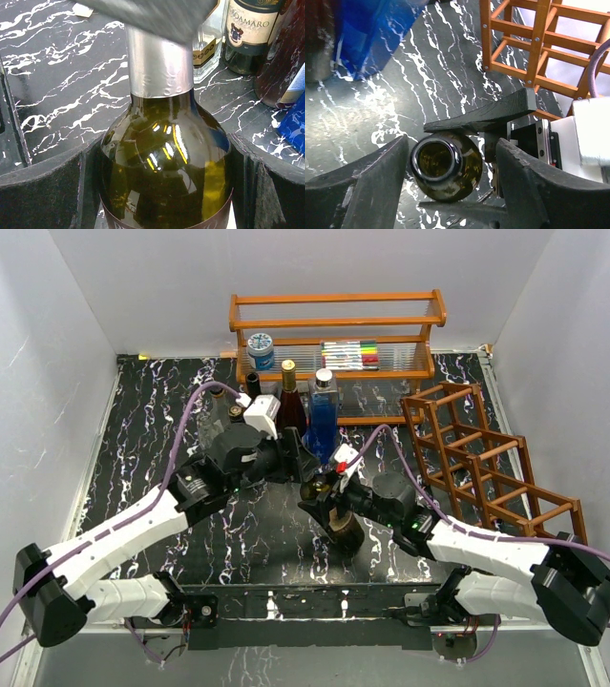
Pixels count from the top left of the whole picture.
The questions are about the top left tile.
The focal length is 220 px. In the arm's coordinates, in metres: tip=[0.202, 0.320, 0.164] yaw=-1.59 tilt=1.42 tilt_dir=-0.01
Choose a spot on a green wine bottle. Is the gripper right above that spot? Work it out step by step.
Green wine bottle: pixel (166, 140)
Spot straight below the gripper: (169, 137)
Gap right in the image ≈ 0.004 m
Gap up in the image ≈ -0.024 m
Image right, in the arm's axes = (cos(yaw), sin(yaw)) = (cos(-1.59), sin(-1.59)) = (-0.019, -1.000)
Image up, in the arm's axes = (-sin(yaw), cos(yaw)) = (1.000, -0.019)
Move = gap right × image right + gap up × image up = 0.004 × (-0.019, -1.000) + (-0.024) × (1.000, -0.019) = (-0.024, -0.004) m
Goal = tip + move = (0.202, 0.320) + (-0.024, -0.004) = (0.178, 0.316) m
Distance to move = √((-0.024)² + (-0.004)²) = 0.024 m
Lined up (within 0.02 m)? 0.024 ≥ 0.02, so no
